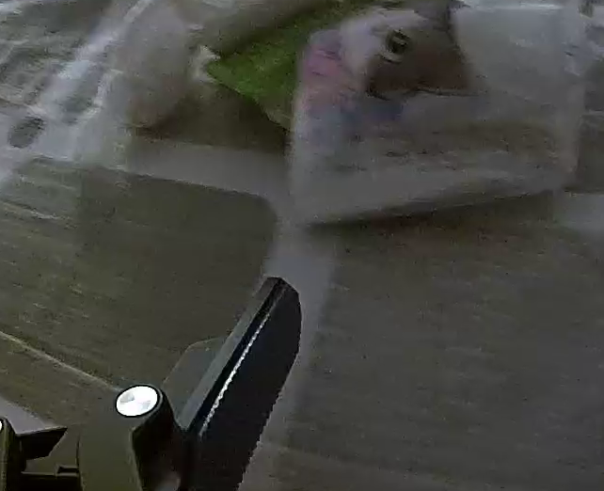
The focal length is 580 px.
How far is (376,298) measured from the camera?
0.14 metres

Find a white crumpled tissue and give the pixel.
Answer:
(163, 59)

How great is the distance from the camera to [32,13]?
10.35 inches

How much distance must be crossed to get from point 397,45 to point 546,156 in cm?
4.6

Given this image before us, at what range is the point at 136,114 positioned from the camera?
0.591 ft

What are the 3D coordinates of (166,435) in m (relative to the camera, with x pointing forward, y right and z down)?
(0.080, -0.021, 0.028)

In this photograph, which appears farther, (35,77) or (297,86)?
(35,77)

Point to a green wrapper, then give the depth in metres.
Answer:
(273, 59), 0.158 metres

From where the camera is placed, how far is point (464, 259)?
0.14 m

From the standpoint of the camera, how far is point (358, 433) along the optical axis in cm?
12.3

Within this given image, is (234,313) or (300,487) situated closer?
(300,487)

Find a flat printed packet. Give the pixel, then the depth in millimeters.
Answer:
(436, 125), 133 millimeters

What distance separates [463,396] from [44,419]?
0.348ft

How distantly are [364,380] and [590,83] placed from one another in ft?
0.40

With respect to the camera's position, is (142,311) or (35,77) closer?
(142,311)

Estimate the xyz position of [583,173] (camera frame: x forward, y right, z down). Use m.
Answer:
(0.148, 0.078, -0.019)

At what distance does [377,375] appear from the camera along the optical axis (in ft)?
0.43

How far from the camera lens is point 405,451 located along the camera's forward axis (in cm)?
11.9

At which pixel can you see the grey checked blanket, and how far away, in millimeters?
(494,324), 130 millimeters

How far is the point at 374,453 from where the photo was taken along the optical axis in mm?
120
